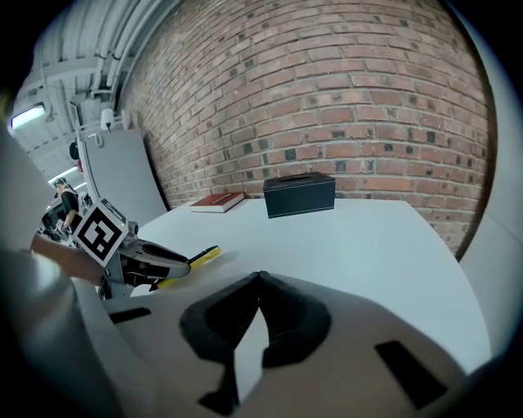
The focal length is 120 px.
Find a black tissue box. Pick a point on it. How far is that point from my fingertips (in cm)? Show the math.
Where the fingertips would meet: at (254, 268), depth: about 10.7 cm
Black tissue box: at (291, 195), depth: about 32.9 cm
Forward = object depth - fingertip depth = 32.9 - 10.7 = 22.2 cm
Right of the fingertips: about 8.8 cm
Down from the fingertips: about -9.4 cm
Straight-line distance = sqrt(forward^2 + right^2 + down^2) = sqrt(22.2^2 + 8.8^2 + (-9.4)^2) = 25.7 cm
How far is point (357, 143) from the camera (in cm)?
31.0
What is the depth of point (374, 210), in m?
0.28
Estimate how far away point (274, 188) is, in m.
0.33
